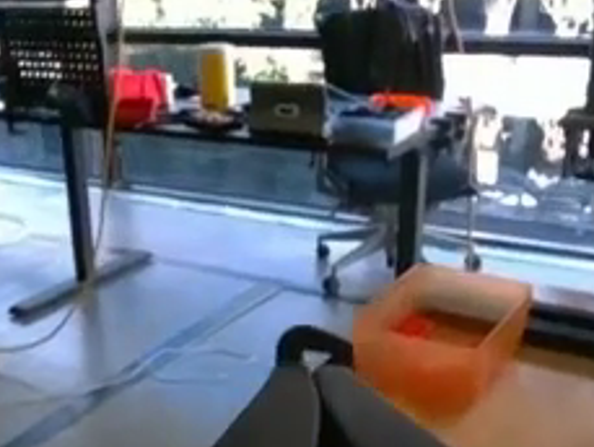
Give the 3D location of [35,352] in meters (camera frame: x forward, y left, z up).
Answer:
(2.879, 0.925, -0.452)

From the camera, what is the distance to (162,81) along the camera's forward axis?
275.7 centimetres

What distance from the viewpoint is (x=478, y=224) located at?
3646 millimetres

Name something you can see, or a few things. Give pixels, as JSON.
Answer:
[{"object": "orange tray", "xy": [442, 336]}]

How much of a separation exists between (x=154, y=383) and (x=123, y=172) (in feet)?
6.925

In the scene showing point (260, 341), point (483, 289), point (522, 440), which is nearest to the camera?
point (522, 440)

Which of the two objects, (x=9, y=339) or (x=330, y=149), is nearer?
(x=330, y=149)

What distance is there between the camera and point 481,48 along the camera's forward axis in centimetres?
346.9

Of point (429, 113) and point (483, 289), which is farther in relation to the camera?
point (429, 113)

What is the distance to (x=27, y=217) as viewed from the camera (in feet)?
14.342

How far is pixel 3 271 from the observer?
363.4 cm

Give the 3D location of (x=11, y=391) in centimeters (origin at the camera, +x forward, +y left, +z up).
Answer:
(260.4, 91.5, -53.5)

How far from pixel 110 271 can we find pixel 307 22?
1395 mm

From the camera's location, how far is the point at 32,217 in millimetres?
4368

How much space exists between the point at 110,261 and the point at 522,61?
6.285 ft

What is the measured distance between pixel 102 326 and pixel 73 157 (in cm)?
68.3

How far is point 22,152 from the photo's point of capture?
16.482ft

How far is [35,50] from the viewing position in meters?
2.662
